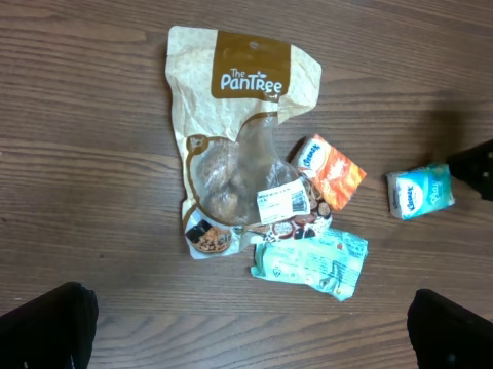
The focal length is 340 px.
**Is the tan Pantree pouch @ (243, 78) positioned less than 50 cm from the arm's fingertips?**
Yes.

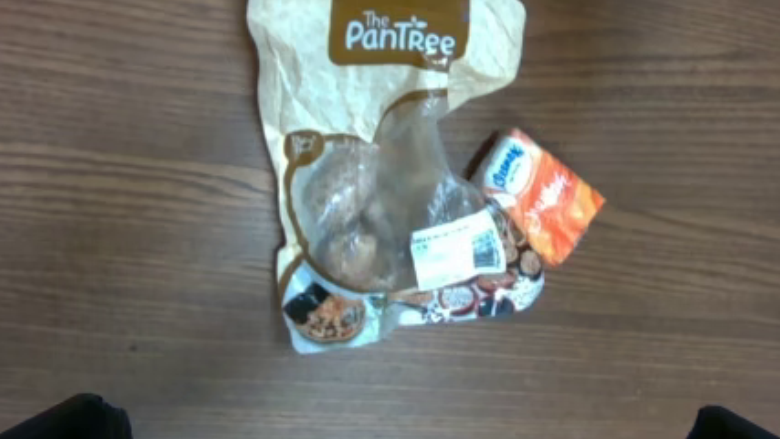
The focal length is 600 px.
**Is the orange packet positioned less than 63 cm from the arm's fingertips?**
Yes.

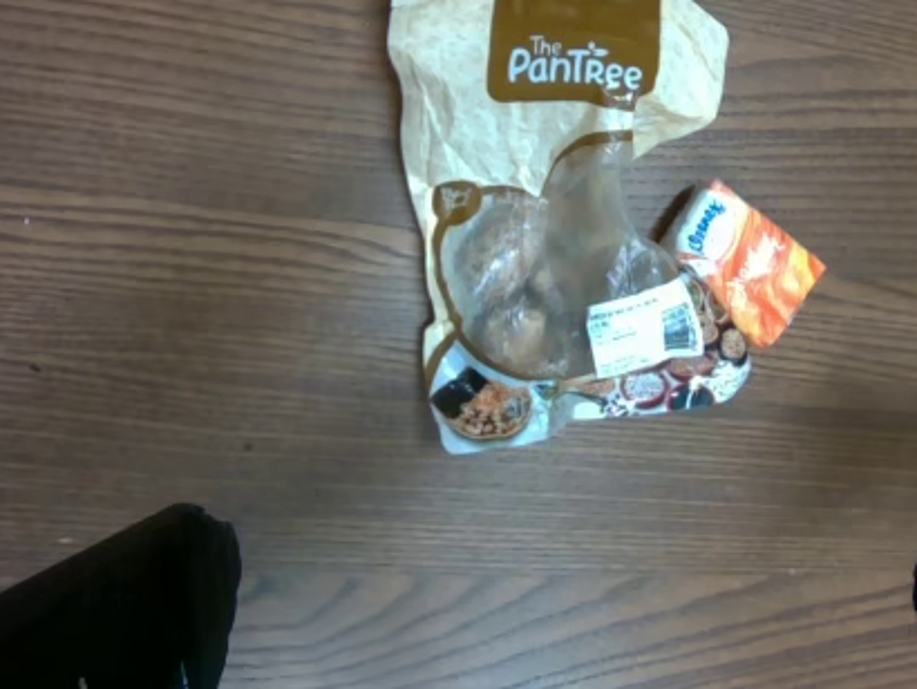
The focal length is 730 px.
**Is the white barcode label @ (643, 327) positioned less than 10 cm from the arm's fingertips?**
No.

